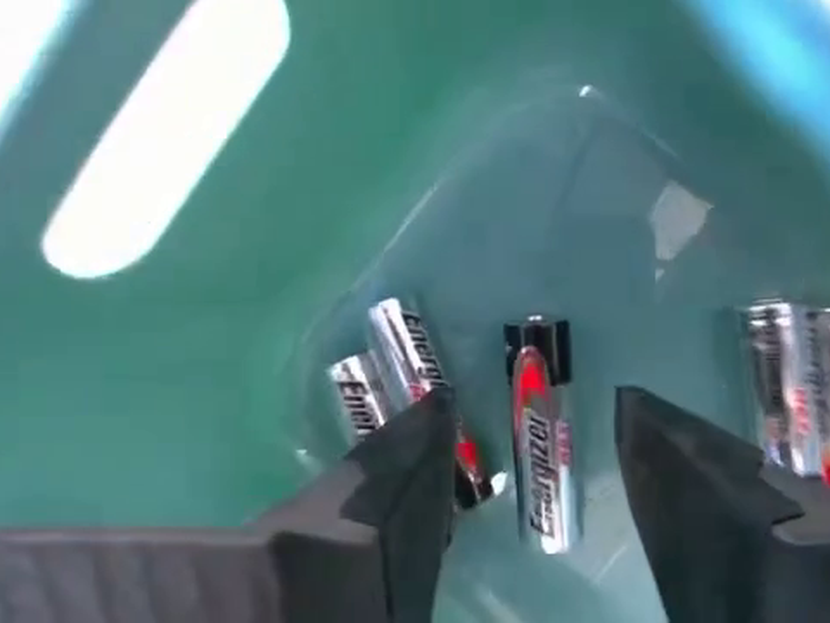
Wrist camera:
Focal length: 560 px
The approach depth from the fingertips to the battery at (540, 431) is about 0.7 cm.
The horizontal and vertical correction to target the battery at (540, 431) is 0.0 cm to the left and 0.8 cm down.
